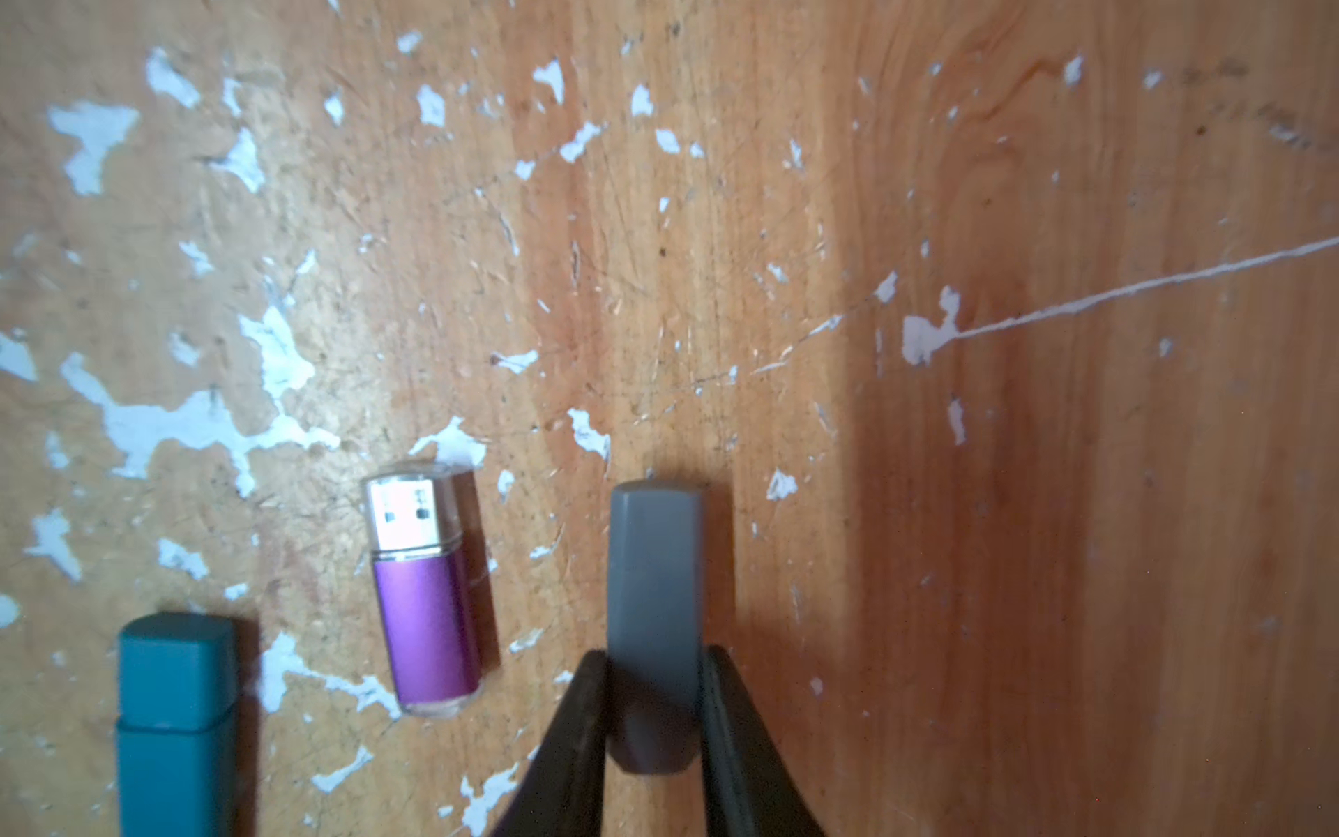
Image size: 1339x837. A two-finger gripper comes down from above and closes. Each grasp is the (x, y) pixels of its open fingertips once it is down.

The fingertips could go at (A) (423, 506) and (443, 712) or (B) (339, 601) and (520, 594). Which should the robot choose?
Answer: B

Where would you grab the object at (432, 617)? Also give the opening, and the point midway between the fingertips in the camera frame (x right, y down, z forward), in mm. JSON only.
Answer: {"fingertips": [[331, 593], [520, 566]], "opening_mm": 41, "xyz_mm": [-51, 35, 104]}

